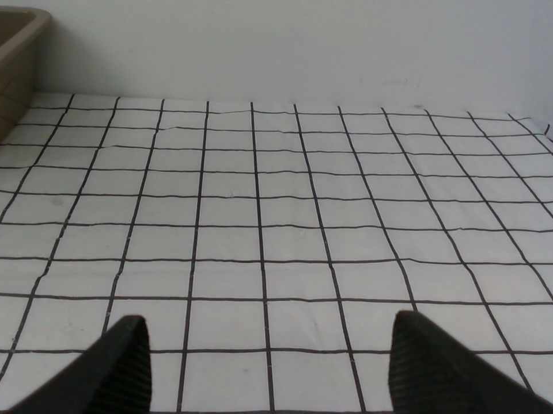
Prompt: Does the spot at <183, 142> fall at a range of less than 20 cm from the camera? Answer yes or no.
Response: no

